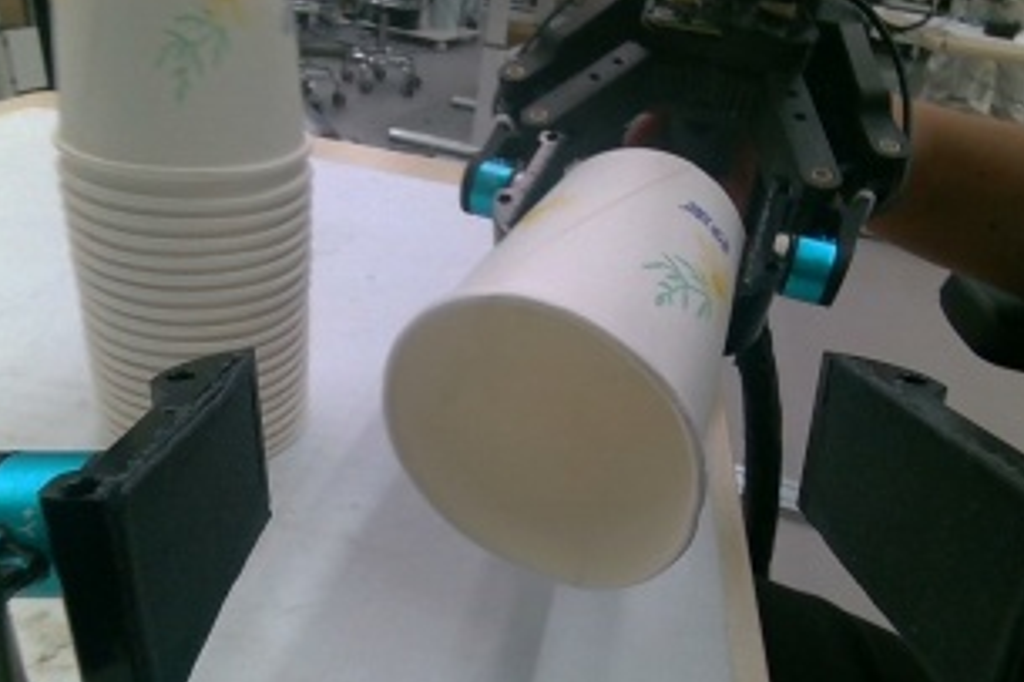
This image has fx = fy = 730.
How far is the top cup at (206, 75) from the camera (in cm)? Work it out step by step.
Real span ≈ 6.0 cm
Edges: (58, 75), (297, 75)
Span in pixels = 297 - 58 = 239 px
Depth = focal length * real span / span in pixels = 730 * 6.0 / 239 = 18.3 cm
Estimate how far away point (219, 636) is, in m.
0.193
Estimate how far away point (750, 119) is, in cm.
20.8
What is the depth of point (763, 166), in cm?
19.6
